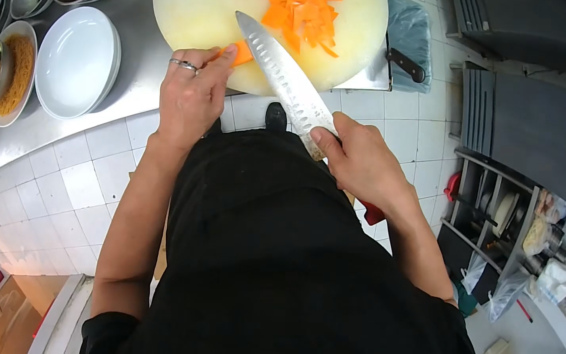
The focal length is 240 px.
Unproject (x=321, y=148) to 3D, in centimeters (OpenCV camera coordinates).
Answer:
(4.8, -3.6, 29.7)

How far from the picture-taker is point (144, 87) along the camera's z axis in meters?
0.38

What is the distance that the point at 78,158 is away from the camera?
1007mm

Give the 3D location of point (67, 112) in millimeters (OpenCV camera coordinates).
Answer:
(-377, -134, 296)

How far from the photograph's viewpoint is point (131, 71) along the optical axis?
35.8 centimetres

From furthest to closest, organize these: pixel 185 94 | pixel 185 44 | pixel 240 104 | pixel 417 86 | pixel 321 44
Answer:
1. pixel 240 104
2. pixel 417 86
3. pixel 321 44
4. pixel 185 44
5. pixel 185 94

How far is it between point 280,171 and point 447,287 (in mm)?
302

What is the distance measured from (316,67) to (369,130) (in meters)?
0.14

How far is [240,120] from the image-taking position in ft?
3.82

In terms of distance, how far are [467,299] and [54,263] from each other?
10.733ft

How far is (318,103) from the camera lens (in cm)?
29.4

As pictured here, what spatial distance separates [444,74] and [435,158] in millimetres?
595

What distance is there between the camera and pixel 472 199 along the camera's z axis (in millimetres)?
1429

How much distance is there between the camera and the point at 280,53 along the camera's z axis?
27.7 cm

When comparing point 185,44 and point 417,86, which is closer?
point 185,44

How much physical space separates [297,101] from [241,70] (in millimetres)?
98

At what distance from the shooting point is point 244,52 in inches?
11.42

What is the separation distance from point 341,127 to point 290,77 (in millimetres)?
87

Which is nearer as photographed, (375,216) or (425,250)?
(425,250)

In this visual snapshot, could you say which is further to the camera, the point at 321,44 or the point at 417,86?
the point at 417,86

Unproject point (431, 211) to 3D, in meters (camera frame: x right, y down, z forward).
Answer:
(1.151, 0.228, 1.604)

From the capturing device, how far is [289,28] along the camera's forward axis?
305 millimetres

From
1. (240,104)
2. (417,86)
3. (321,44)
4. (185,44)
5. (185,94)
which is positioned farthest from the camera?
(240,104)
